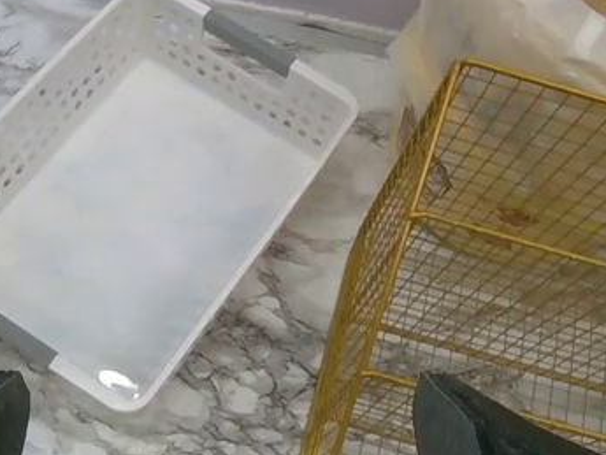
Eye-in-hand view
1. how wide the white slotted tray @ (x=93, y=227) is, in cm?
21.3 cm
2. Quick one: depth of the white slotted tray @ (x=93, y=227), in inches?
21.8 in
